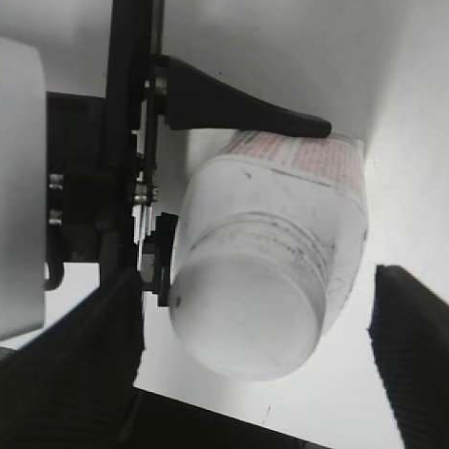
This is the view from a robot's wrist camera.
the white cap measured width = 39 millimeters
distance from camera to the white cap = 114 millimeters
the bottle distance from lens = 122 millimeters
